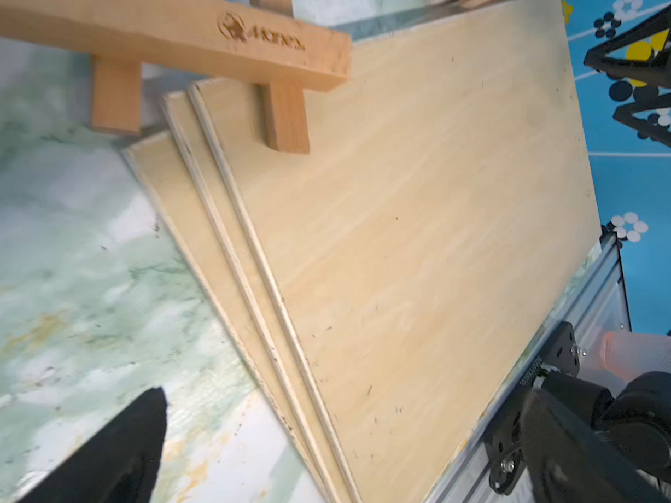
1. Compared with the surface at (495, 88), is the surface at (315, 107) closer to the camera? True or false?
true
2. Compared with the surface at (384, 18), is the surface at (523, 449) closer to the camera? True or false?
true
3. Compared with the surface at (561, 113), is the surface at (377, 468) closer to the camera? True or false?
true
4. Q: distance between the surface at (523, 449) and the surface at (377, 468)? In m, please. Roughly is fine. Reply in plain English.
0.20 m or so.
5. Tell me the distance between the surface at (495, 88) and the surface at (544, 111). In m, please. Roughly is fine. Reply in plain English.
Looks like 0.11 m.
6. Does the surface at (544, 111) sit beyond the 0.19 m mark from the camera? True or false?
true
